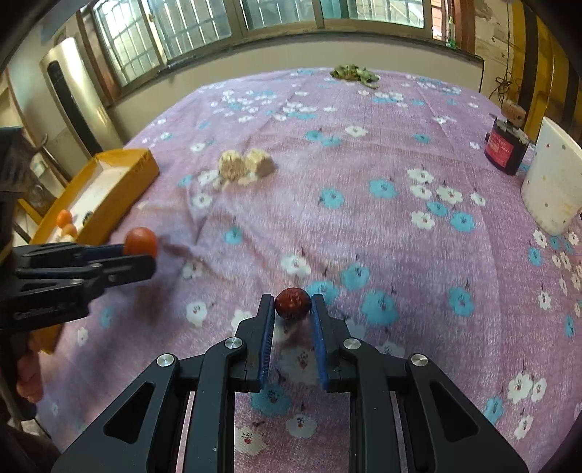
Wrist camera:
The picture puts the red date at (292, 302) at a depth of twelve centimetres.
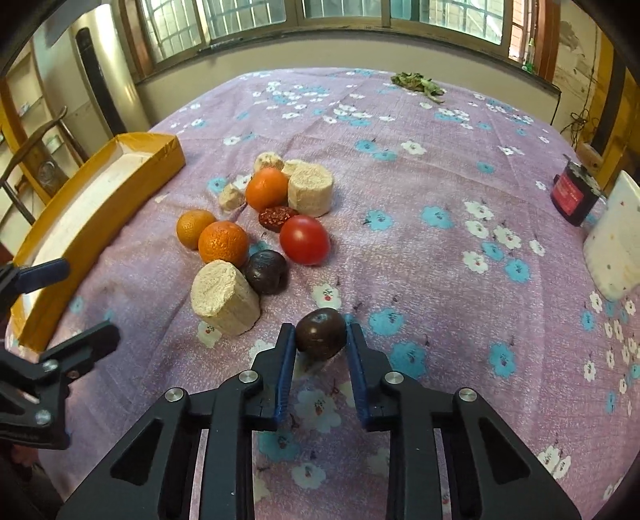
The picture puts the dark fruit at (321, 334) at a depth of eleven centimetres.
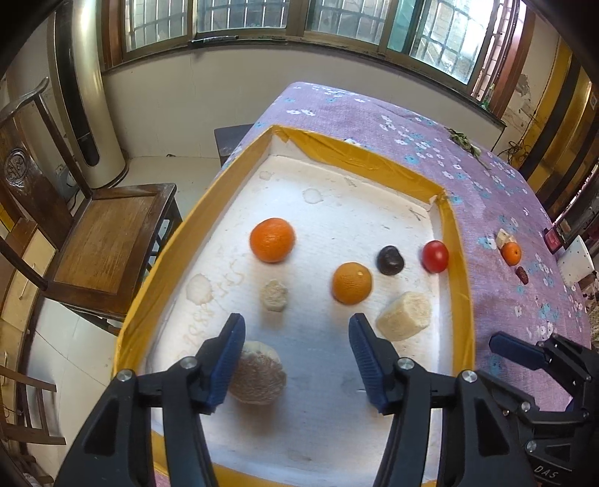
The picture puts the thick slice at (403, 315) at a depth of fifteen centimetres.
